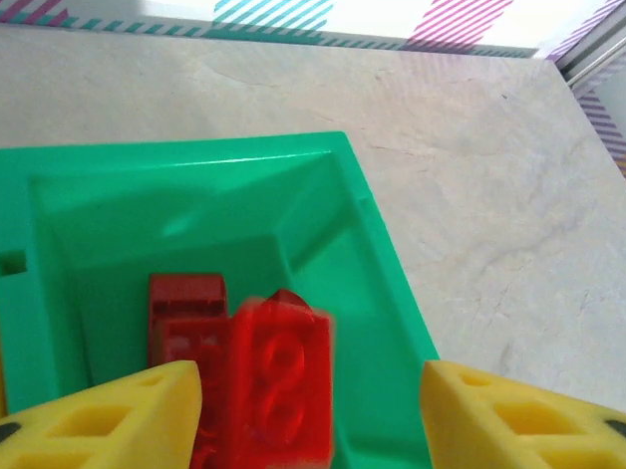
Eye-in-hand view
Question: Straight-line distance, the green bin near 193,154 to pixel 155,402?
A) 3.3 inches
B) 2.2 inches
Answer: A

Question: quick check: pixel 251,47 or the green bin near 193,154 closer to cam?
A) the green bin near 193,154
B) pixel 251,47
Answer: A

Question: Depth-wise, how much farther is pixel 347,40 than pixel 409,205?
A) 1.3 inches
B) 2.4 inches
Answer: B

